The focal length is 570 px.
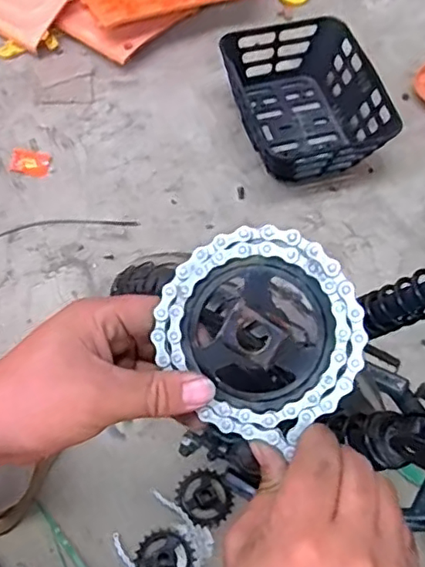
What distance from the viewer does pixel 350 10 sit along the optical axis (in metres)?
1.34

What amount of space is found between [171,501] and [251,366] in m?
0.58

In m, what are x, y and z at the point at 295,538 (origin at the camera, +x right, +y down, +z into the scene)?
(0.036, 0.111, 0.240)

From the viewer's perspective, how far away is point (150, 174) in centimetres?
108.2

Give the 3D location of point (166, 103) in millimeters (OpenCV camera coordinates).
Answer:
(-90, -341, 1156)

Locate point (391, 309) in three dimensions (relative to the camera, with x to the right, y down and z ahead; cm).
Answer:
(18.1, 2.8, 59.1)

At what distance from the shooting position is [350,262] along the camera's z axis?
101.9cm

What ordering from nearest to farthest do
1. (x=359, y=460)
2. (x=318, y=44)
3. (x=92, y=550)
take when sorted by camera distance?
(x=359, y=460), (x=92, y=550), (x=318, y=44)

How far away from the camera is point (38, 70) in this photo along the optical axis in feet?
3.81

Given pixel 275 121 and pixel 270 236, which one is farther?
pixel 275 121

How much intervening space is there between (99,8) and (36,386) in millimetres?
1121

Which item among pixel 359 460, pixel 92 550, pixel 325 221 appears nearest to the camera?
pixel 359 460

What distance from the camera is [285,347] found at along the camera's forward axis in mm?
295

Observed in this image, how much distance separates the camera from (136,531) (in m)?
0.78

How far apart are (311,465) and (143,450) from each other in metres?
0.61

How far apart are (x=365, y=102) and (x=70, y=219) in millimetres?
585

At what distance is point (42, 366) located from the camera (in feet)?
0.91

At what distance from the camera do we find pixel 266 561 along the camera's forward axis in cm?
24.3

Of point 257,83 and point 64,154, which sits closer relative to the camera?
point 64,154

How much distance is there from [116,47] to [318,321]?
1031 millimetres

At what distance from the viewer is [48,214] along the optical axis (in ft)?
3.33

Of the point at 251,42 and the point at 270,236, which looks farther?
the point at 251,42

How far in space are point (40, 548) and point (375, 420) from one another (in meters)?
0.57
